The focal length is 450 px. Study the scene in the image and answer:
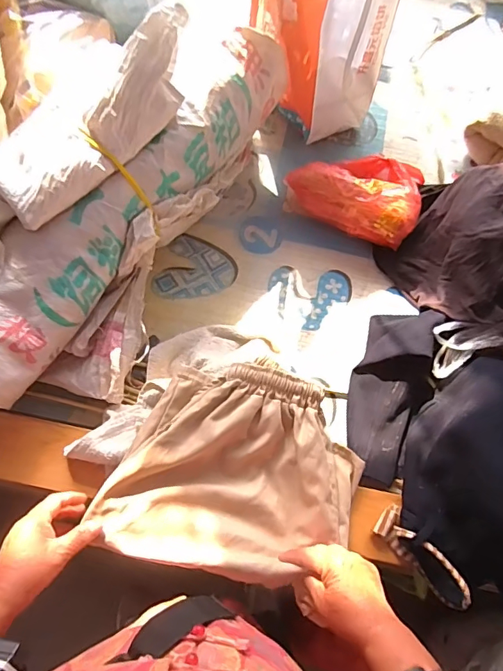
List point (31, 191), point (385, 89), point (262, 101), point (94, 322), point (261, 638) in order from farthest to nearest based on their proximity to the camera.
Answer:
point (385, 89)
point (262, 101)
point (94, 322)
point (31, 191)
point (261, 638)

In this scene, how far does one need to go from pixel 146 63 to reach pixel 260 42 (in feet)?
0.754

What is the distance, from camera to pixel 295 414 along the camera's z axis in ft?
2.008

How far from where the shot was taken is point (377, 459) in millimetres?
646

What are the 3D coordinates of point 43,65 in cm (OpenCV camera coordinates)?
(-34.0, -43.9, 78.6)

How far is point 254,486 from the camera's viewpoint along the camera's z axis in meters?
0.577

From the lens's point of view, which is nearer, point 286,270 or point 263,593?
point 286,270

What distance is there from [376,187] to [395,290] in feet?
0.595

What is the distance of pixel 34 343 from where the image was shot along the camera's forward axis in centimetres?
61.0

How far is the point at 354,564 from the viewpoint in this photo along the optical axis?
0.461m

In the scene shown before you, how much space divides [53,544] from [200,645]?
0.670 ft

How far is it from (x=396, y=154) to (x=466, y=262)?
35.1 centimetres

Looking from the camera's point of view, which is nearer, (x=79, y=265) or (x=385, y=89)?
(x=79, y=265)

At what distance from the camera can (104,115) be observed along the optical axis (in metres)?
0.614

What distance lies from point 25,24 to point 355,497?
3.012ft

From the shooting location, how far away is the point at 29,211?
59.3cm

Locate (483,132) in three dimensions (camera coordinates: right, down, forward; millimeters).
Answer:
(421, -365, 846)

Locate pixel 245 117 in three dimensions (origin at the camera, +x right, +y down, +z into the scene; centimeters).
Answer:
(-1.0, -34.8, 75.9)

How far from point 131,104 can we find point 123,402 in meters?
0.404

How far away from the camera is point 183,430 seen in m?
0.555

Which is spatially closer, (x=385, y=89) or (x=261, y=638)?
(x=261, y=638)

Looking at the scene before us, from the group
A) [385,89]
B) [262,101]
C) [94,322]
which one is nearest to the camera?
[94,322]

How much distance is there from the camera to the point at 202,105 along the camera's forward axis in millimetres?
700
